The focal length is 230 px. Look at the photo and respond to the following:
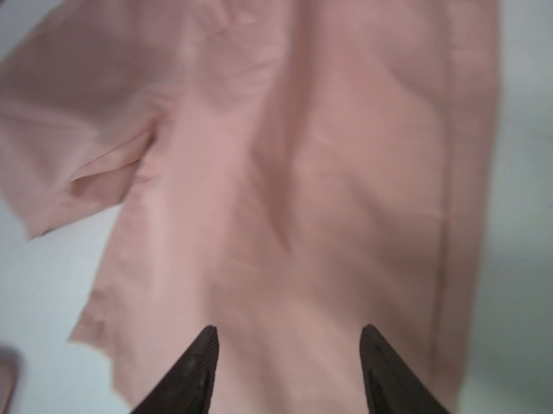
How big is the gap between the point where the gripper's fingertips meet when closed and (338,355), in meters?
0.104

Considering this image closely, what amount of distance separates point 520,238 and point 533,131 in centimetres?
8.6

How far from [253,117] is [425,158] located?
0.146m

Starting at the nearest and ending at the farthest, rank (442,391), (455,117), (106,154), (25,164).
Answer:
(442,391), (455,117), (106,154), (25,164)

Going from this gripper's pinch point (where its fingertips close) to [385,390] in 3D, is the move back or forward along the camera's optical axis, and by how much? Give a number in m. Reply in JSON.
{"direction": "back", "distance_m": 0.026}

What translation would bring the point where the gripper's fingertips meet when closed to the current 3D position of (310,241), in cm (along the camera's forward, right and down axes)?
(9.8, 2.4, -2.2)

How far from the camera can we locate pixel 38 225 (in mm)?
253

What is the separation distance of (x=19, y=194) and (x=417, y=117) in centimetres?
39.0

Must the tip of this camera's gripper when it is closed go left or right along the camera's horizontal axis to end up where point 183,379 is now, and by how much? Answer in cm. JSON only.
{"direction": "left", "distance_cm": 3.1}

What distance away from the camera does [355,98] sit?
0.212 metres

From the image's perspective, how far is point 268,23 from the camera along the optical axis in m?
0.204

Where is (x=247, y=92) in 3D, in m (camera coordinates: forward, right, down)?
(0.179, -0.022, -0.083)

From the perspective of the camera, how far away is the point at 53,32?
312mm

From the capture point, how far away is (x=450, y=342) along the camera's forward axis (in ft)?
0.519

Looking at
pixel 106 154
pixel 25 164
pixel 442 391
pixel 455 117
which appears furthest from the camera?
pixel 25 164

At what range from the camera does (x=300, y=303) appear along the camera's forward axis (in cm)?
18.6

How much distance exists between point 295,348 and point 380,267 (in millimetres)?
88

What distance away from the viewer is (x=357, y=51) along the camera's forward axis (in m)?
0.223

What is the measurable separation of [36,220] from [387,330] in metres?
0.344

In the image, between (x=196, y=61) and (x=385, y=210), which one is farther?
(x=196, y=61)

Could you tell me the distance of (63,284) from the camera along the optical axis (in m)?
0.244

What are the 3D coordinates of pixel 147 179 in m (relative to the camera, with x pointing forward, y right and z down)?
(0.244, -0.131, -0.026)

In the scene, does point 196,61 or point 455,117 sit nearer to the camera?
point 455,117

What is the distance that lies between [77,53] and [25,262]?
240 mm

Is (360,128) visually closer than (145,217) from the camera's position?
Yes

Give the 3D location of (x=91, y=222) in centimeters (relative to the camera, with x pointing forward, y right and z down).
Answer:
(25.5, -19.2, 1.5)

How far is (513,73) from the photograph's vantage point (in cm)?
19.1
